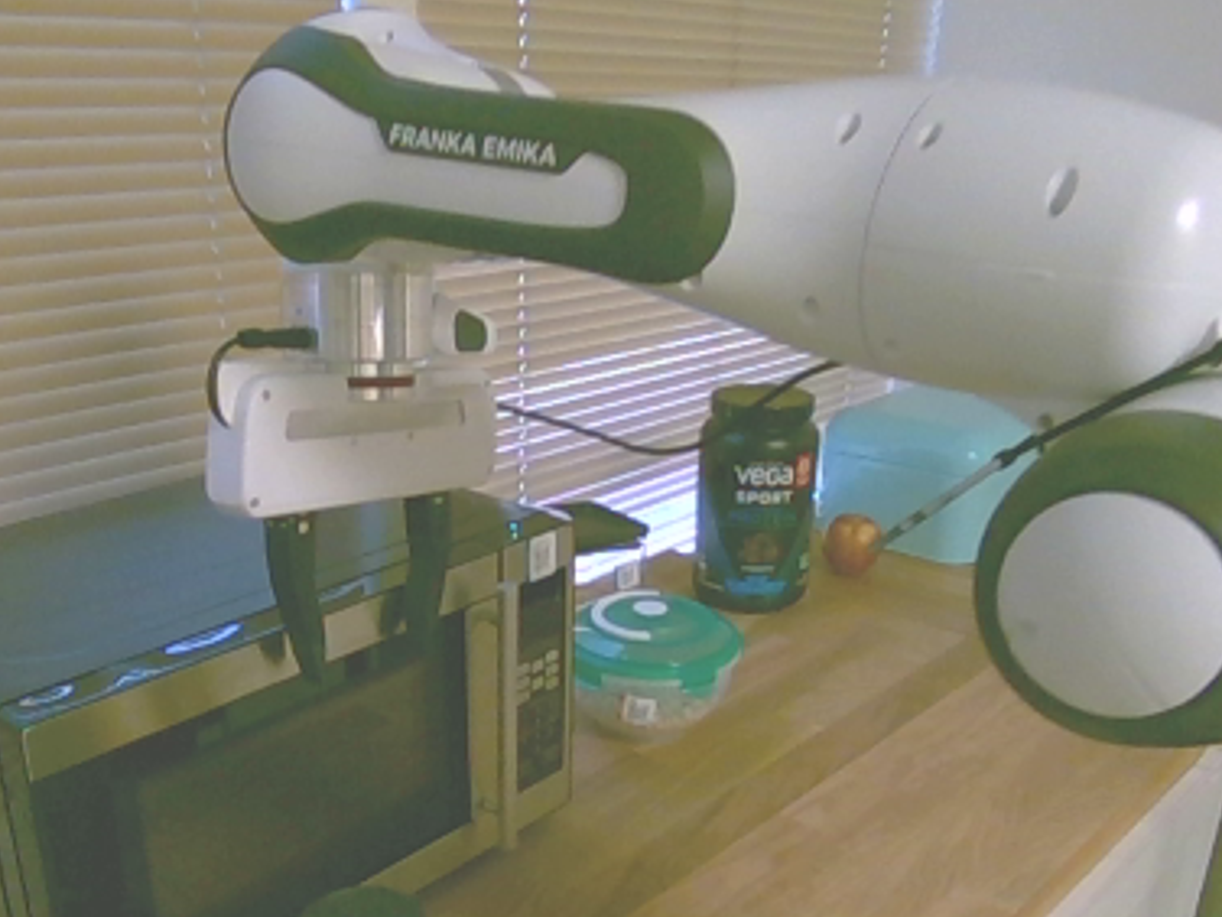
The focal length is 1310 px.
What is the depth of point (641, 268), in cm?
48.6
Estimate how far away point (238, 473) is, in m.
0.67
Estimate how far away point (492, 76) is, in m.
0.61
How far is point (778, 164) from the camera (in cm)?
46.3
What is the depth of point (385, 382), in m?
0.71
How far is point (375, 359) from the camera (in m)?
0.69
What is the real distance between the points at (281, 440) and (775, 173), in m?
0.31
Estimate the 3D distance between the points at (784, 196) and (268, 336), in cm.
30.8
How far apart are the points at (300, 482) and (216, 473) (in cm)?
4.5
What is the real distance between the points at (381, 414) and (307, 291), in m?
0.08
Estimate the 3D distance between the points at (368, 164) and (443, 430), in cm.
24.5
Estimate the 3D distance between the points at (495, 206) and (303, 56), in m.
0.12
